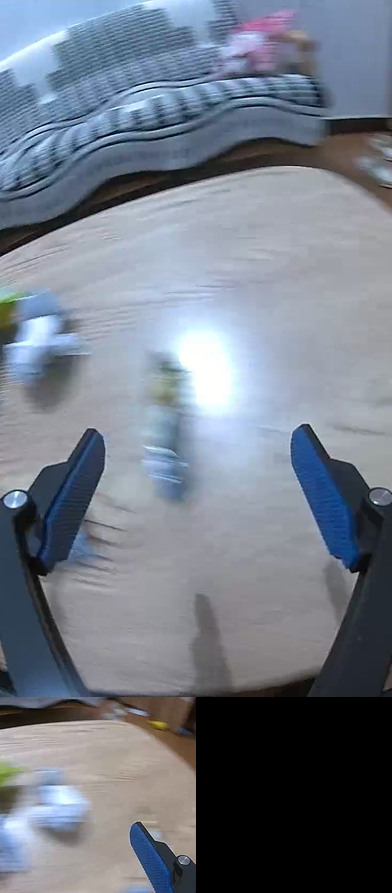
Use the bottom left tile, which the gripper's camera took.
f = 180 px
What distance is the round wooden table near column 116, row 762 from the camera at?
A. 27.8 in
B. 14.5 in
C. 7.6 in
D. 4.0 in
B.
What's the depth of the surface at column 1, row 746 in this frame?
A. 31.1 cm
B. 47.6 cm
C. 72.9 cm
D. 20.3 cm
A.
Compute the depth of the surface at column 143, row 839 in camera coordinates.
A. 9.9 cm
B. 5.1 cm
A.
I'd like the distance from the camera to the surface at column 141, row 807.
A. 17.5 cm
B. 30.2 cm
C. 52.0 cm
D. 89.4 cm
B.
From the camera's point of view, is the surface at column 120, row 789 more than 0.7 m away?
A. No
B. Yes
A.
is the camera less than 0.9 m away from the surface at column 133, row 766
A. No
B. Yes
B.
